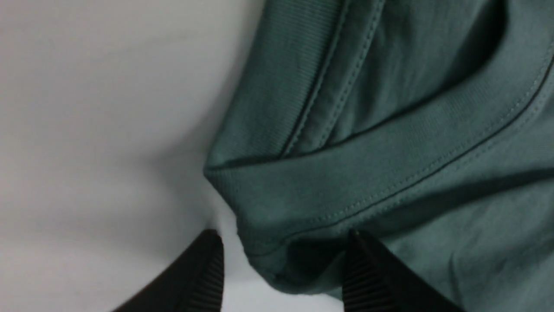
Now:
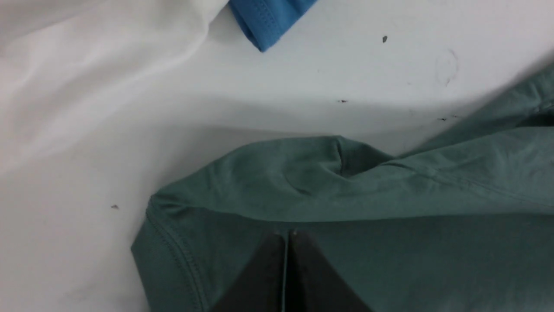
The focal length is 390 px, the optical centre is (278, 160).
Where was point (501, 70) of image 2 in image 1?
out of view
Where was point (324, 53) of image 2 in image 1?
out of view
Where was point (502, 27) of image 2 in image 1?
out of view
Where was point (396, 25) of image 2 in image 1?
out of view
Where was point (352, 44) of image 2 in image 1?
out of view
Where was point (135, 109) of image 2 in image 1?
out of view
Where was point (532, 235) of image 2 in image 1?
out of view
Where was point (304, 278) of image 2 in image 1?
on the gripper
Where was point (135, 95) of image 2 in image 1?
out of view
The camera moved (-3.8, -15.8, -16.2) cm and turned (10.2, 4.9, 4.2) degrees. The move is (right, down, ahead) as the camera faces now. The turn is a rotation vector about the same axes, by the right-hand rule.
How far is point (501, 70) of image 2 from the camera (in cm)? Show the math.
Match in image 1: out of view, so can't triangulate
Estimated depth ≈ 27.9 cm
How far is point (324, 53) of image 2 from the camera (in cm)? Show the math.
Match in image 1: out of view, so can't triangulate
Estimated depth ≈ 23.3 cm
